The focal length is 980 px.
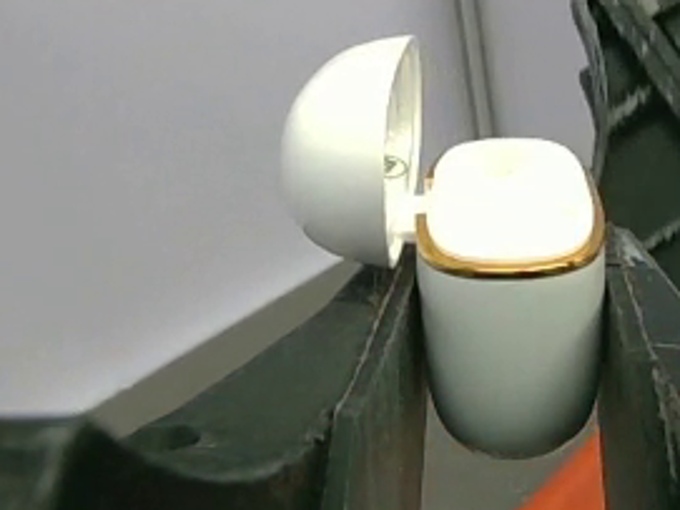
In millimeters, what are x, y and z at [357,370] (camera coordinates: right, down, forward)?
(2, 11, 95)

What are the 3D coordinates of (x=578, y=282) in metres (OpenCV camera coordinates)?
(0.028, 0.003, 0.114)

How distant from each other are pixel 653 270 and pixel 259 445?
0.208 feet

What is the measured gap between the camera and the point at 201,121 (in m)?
0.869

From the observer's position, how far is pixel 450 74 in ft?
3.527

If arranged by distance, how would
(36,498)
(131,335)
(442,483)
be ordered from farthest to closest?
(131,335) > (442,483) > (36,498)

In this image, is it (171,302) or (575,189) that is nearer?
(575,189)

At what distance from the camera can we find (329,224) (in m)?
0.124

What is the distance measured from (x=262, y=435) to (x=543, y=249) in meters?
0.046

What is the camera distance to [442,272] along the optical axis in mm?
114

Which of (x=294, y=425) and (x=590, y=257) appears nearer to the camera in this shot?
(x=294, y=425)

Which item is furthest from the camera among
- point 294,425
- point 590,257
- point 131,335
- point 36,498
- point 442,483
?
point 131,335

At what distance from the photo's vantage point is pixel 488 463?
0.632 m

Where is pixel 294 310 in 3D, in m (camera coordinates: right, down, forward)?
(-0.037, 0.047, 0.897)

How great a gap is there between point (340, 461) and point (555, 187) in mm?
58

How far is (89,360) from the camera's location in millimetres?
839

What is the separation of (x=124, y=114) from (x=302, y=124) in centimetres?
72.3

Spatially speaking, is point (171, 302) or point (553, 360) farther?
point (171, 302)

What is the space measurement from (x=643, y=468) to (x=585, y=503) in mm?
501

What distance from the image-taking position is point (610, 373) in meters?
0.111

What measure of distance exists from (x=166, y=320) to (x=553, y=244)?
0.789 meters

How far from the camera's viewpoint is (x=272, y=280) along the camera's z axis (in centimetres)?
95.1

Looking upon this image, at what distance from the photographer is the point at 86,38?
78.4cm
